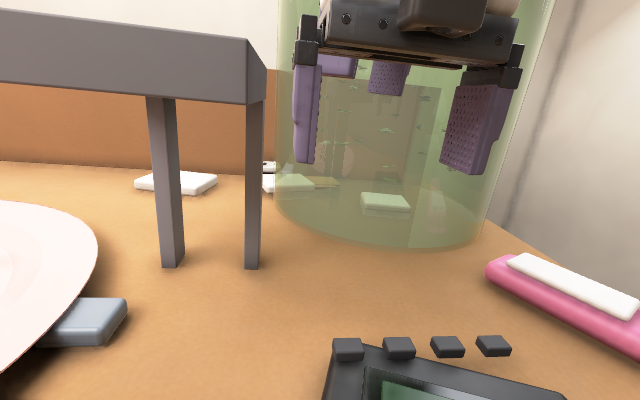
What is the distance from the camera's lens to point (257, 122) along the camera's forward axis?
1.146 ft

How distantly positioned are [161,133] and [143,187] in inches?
15.48

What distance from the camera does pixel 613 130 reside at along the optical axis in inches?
45.20

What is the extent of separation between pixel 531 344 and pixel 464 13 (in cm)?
36.6

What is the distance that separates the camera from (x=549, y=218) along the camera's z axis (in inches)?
55.08

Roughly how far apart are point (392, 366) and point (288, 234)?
31.6 centimetres

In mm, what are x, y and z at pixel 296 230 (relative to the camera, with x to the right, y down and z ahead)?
(-44, 58, 552)

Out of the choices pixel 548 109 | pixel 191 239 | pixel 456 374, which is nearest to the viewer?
pixel 456 374

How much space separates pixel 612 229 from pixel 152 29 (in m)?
1.578

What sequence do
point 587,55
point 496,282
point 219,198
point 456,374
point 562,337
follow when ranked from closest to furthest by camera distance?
point 456,374
point 562,337
point 496,282
point 219,198
point 587,55

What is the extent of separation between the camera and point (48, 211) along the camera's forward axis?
47.4 centimetres

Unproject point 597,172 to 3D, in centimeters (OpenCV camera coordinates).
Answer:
(113.6, -11.3, 119.8)

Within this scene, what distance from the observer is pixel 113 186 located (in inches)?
26.82

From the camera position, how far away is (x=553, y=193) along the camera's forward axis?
1385 mm

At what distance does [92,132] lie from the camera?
2.578 feet

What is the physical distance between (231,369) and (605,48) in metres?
1.731

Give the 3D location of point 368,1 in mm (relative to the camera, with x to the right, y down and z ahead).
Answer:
(22, -91, 134)

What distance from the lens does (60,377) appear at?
244mm

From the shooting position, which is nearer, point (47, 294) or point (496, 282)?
point (47, 294)

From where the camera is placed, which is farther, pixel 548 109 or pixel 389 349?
pixel 548 109

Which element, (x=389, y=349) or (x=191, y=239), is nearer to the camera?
(x=389, y=349)

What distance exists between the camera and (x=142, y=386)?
24.3 centimetres

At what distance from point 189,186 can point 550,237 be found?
1582 millimetres
